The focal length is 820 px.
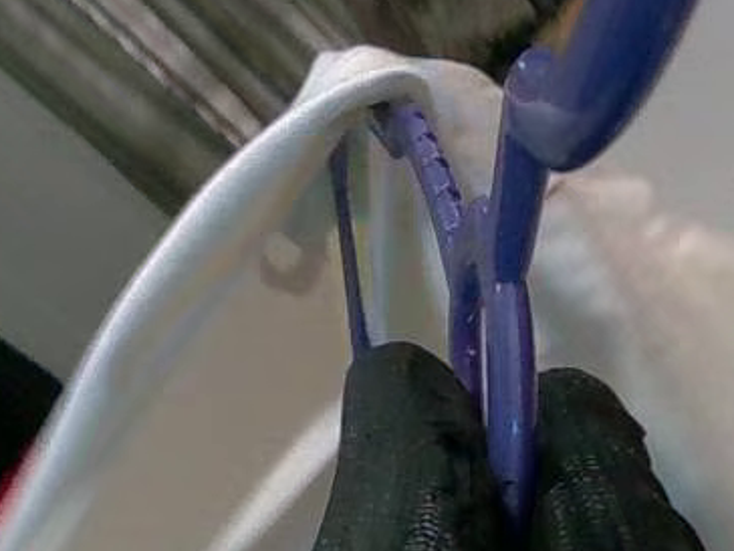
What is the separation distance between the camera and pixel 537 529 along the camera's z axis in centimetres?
6.8

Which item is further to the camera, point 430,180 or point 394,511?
point 430,180

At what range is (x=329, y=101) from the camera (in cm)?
14.0

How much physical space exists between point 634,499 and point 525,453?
10mm

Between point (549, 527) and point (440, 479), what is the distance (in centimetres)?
1.1

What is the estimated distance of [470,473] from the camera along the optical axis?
67 millimetres

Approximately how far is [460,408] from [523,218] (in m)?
0.02

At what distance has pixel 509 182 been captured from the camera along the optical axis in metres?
0.07

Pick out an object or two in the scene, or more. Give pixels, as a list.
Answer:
- purple hanger [511,251]

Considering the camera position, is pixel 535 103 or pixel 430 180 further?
pixel 430 180

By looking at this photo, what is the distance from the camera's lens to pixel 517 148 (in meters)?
0.07

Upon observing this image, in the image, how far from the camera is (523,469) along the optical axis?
0.235ft

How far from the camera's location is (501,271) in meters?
0.08

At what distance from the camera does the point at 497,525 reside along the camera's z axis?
0.221 ft

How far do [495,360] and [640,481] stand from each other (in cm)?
1.8

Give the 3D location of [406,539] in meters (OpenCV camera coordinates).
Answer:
(0.003, 0.020, 0.061)

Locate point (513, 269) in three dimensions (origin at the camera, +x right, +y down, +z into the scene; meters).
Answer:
(0.015, -0.001, 0.080)
